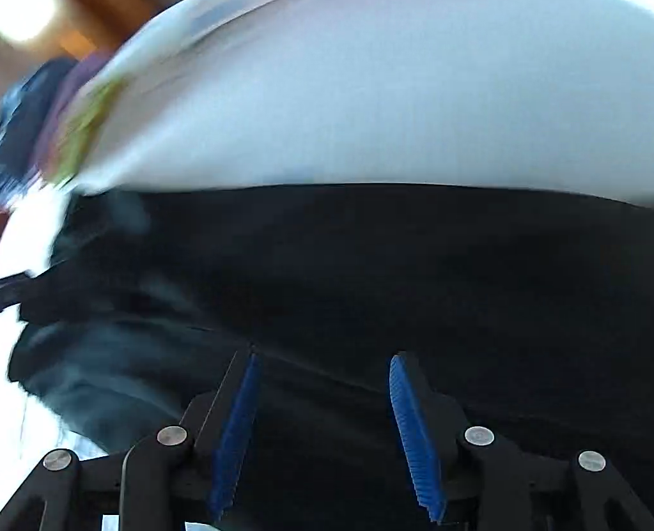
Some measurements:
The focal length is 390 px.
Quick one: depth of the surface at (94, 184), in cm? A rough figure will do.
41
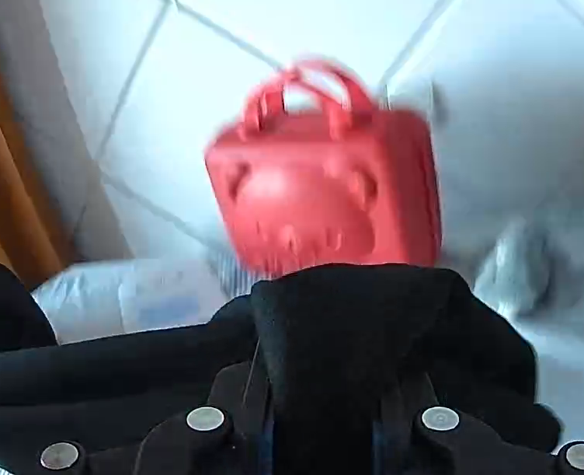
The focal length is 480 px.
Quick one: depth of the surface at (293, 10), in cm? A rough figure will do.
77
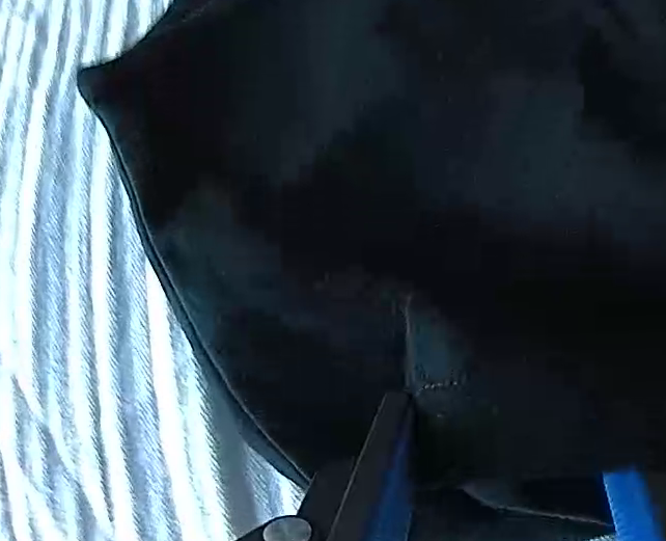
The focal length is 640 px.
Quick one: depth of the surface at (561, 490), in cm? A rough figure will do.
11
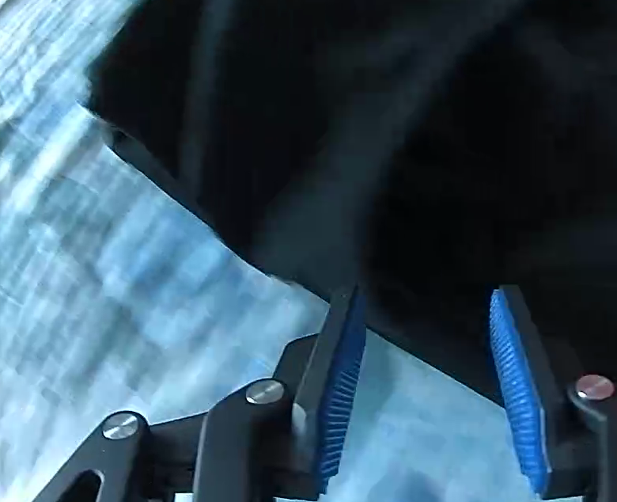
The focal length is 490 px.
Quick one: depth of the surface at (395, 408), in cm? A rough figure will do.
16
